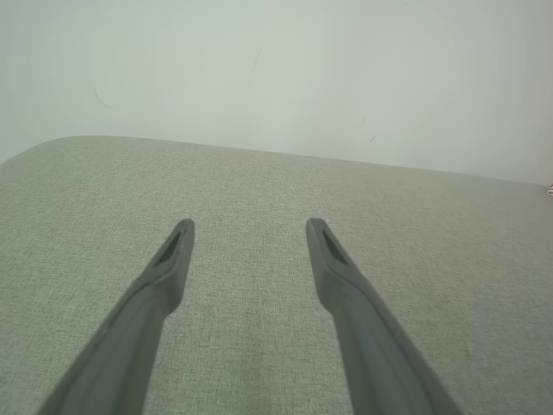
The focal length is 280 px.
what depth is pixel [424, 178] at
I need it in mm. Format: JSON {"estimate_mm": 457}
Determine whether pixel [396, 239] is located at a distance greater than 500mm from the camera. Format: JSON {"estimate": false}
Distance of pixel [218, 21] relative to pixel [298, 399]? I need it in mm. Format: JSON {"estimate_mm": 595}
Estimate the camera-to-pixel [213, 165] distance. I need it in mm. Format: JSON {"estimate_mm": 374}
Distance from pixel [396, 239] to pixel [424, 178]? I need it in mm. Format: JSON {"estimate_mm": 217}
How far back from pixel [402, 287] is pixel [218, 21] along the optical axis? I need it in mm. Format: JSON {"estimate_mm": 276}
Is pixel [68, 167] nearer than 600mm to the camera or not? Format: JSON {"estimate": true}
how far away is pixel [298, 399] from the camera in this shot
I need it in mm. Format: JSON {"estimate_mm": 157}
